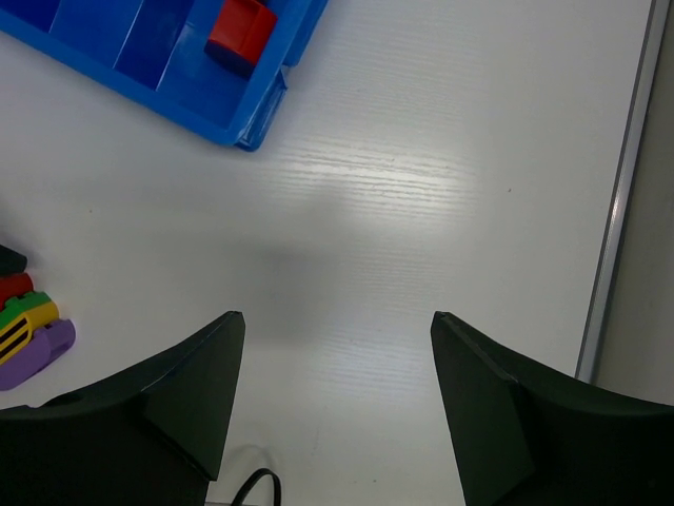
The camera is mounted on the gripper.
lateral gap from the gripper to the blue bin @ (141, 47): Left 12.4 cm
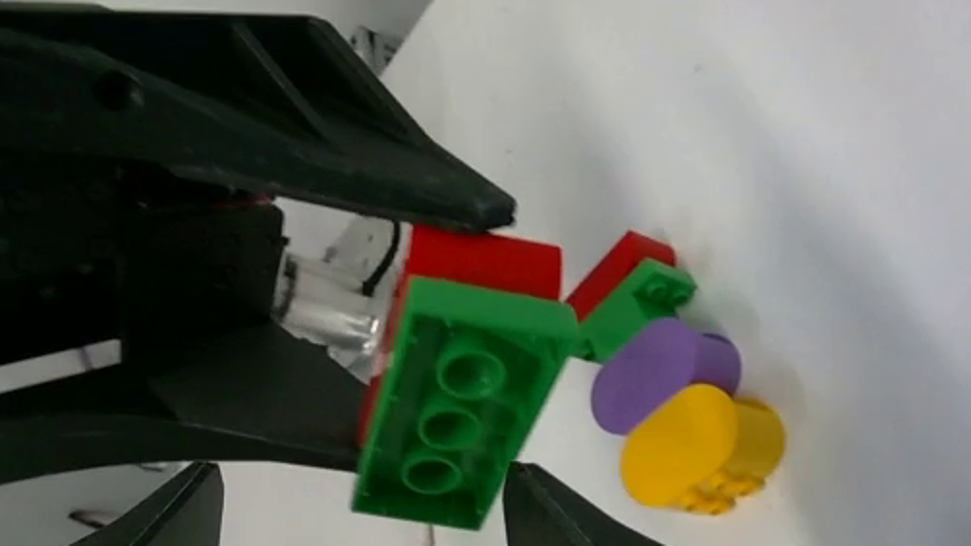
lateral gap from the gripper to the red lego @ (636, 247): Right 12.9 cm
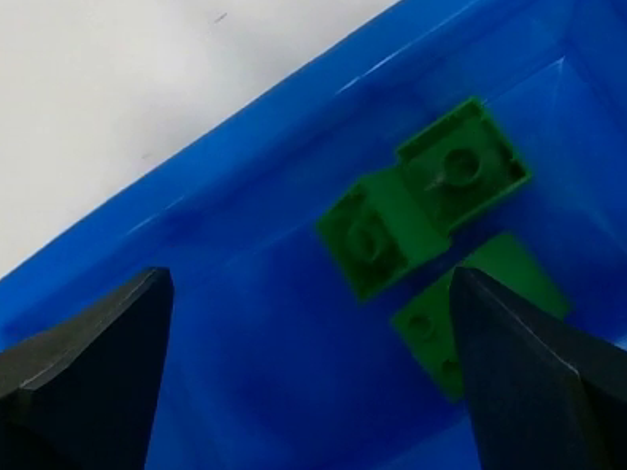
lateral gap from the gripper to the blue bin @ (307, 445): Left 0.2 cm
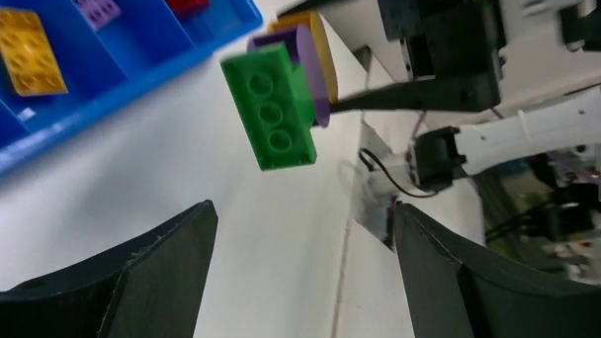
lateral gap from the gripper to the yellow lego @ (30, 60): Left 20.0 cm
